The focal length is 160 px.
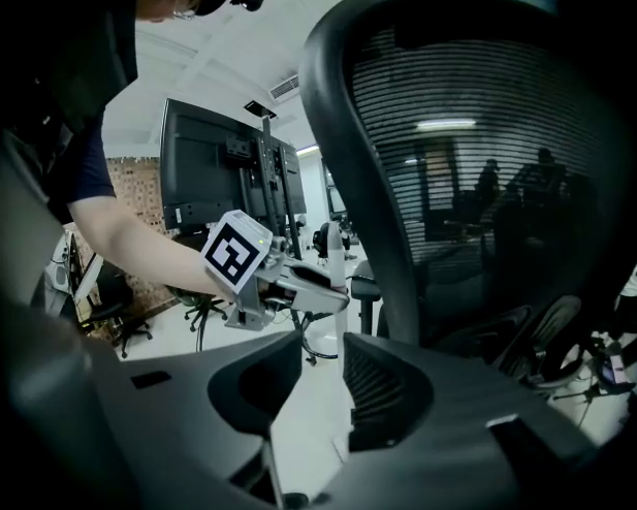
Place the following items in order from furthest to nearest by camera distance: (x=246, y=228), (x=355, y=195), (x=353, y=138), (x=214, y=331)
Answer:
(x=214, y=331) → (x=246, y=228) → (x=355, y=195) → (x=353, y=138)

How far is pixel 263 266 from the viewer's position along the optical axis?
174 mm

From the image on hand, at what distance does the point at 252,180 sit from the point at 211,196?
289 millimetres

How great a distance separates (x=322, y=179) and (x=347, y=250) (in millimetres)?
2191

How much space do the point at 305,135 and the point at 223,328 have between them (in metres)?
3.793

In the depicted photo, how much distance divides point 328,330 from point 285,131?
11.038 ft

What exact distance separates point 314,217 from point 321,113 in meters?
4.290

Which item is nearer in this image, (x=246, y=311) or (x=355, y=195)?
(x=355, y=195)

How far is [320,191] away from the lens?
401.6 centimetres

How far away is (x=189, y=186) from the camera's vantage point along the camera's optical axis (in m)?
0.582

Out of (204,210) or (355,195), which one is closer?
(355,195)

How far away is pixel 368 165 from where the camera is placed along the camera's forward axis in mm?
80

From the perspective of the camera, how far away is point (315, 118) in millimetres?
81

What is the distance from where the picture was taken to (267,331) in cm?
141.0

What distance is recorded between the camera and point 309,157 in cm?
382.6

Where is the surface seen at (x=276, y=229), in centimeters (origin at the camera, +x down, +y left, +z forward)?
(-16.5, 27.7, 98.9)

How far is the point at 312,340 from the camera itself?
1.247 meters

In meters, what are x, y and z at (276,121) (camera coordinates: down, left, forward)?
(-2.155, 0.692, 1.998)

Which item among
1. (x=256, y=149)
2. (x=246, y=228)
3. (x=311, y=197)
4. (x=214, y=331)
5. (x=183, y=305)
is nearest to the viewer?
(x=246, y=228)

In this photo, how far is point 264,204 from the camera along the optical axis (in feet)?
3.127

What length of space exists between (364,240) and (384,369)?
0.275 feet

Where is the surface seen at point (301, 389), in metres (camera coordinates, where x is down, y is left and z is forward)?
(0.857, 0.108, 0.809)
